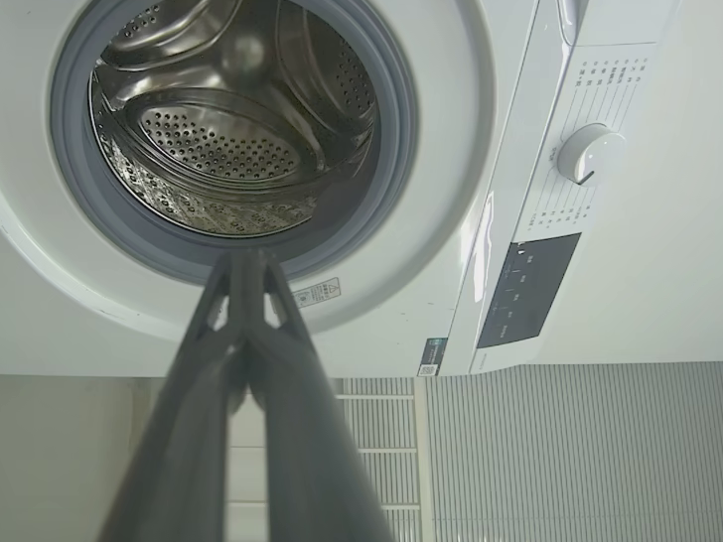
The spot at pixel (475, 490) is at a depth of 70 inches.
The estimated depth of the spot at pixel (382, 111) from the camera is 18 inches.
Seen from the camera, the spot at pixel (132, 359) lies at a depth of 23 inches.
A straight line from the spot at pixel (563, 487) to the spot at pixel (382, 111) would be 64 inches long.
